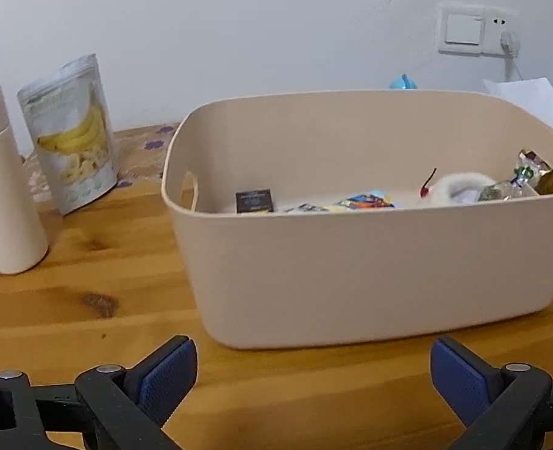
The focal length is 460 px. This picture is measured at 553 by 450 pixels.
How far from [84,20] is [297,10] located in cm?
31.7

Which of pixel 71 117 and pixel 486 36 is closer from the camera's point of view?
pixel 71 117

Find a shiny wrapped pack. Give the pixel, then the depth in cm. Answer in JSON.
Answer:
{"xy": [524, 177], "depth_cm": 35.4}

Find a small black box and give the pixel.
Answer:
(253, 201)

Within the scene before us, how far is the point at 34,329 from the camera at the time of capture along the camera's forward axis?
1.069 feet

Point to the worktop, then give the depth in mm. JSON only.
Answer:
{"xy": [85, 299], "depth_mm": 354}

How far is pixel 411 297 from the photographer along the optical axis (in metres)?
0.264

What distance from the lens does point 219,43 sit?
63.7cm

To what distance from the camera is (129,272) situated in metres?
0.383

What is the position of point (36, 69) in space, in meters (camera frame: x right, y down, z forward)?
(-0.372, -0.237, 0.599)

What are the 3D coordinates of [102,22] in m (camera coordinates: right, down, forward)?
(-0.259, -0.294, 0.585)

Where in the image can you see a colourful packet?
(365, 201)

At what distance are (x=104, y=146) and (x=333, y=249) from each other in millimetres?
363

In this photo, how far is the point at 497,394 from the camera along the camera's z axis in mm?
93

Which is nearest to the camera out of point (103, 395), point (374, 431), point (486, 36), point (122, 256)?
point (103, 395)

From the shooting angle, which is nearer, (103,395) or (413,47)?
(103,395)

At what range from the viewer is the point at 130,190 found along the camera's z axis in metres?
0.510

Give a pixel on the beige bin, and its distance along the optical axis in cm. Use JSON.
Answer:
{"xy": [377, 262], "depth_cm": 24.3}

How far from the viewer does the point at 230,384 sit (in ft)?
0.917

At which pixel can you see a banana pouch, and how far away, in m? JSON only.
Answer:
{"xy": [72, 134], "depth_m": 0.455}

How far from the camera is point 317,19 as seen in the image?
64.0cm

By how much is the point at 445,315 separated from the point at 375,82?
1.722 ft

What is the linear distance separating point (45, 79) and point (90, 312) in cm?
25.1
